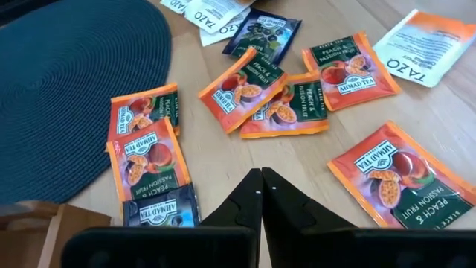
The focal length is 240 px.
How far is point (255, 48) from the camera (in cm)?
25.9
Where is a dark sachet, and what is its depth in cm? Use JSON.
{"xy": [169, 209], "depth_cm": 19.4}
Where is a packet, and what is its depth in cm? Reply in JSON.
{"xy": [413, 196], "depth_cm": 16.3}
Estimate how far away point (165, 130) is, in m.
0.229
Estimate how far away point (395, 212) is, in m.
0.162
